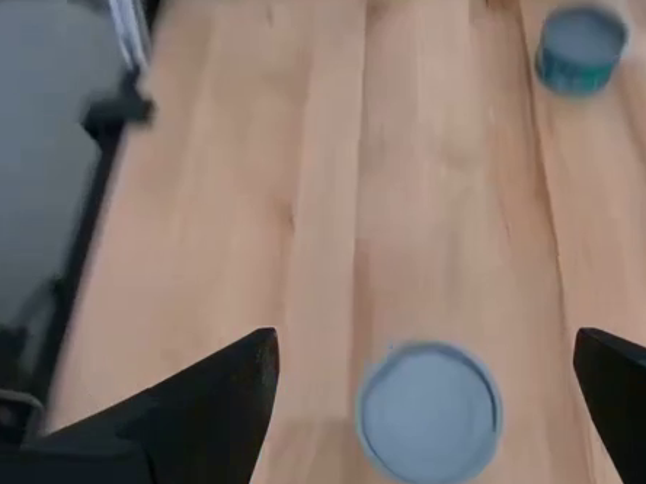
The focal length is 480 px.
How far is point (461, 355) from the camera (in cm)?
21.6
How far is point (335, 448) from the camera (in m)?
0.281
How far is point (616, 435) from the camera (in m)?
0.092
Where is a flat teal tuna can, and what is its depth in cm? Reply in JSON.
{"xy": [581, 48], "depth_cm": 35.3}
